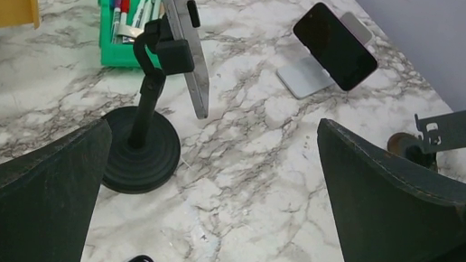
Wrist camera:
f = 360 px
Where would you grab the white stand at 303,78, its left or right side, to pull it out toward the nearest side edge of the image? Return JSON. -> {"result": "right"}
If someone blew on the white stand at 303,78 from the side facing the middle of the photo, which way would it drift in the image, right or left? Return JSON. -> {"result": "right"}
If the robot turns its camera a little to the right, does the dark phone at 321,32 move toward the middle of the view? Return JSON. -> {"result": "yes"}
